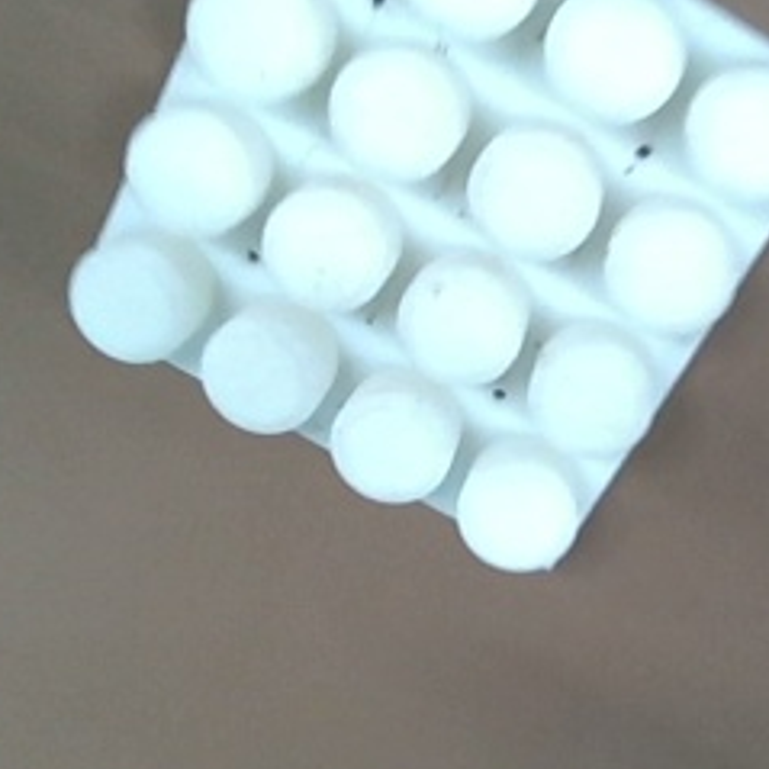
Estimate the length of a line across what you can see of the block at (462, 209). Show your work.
Actual span ≈ 12.3 cm
Opposite edges: (185, 43), (696, 349)
Apparent span = √((696 - 185)² + (349 - 43)²) = 596 px
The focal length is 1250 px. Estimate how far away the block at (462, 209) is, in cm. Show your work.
Depth = focal length · actual span / apparent span = 1250 · 12.3 / 596 = 25.8 cm
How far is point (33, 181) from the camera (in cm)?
28.0
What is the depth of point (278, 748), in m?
0.326
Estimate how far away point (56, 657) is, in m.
0.323
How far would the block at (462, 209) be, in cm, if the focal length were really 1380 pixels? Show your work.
Depth = focal length · actual span / apparent span = 1380 · 12.3 / 596 = 28.5 cm
